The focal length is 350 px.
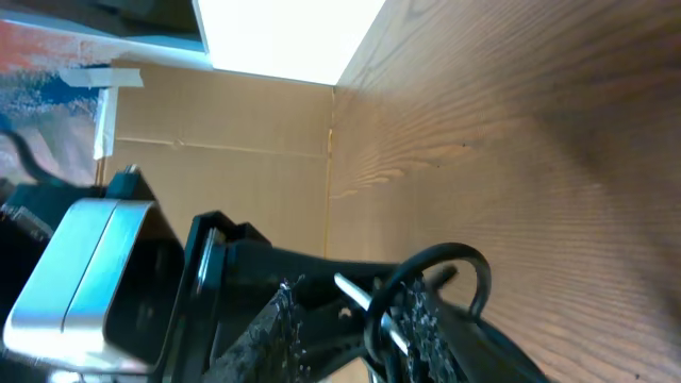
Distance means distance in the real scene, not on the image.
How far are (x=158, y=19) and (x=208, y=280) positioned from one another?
102.1 centimetres

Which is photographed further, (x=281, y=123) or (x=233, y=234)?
(x=281, y=123)

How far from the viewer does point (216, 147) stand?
3.066 ft

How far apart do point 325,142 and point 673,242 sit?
0.874 m

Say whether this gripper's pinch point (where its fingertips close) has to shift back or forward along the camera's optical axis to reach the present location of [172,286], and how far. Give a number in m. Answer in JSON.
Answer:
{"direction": "forward", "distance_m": 0.028}

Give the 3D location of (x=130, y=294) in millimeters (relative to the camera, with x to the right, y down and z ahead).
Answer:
(-56, 28, 93)

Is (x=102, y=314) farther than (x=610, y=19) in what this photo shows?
No

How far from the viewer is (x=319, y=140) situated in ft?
3.297

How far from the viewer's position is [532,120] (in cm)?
27.5

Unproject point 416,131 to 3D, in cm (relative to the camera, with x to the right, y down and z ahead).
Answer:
(10.9, -8.0, 47.5)

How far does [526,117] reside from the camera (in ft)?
0.924

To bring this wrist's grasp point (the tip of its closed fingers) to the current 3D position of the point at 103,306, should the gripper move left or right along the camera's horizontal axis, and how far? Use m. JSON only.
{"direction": "left", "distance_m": 0.056}

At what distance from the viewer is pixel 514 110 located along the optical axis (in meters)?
0.294

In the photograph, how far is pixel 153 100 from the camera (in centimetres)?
90.7

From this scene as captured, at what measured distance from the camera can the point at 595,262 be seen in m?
0.216

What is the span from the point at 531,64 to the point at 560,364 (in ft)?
0.743

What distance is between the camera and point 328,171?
1004 millimetres

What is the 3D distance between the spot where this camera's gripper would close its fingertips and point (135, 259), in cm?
5.8

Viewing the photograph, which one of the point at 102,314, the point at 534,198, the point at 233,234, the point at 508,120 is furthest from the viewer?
the point at 508,120

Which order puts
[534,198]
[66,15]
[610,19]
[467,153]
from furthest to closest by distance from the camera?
[66,15] > [467,153] > [534,198] > [610,19]

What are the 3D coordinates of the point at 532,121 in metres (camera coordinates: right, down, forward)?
(0.156, -0.055, 0.275)

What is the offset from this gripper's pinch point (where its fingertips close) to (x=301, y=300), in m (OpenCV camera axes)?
(-0.015, 0.012, 0.050)

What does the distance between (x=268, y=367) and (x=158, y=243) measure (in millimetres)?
56

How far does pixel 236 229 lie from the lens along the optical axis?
18.1 centimetres

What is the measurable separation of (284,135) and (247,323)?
2.853 feet

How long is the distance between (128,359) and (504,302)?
0.281 m

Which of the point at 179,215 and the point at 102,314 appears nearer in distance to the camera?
the point at 102,314
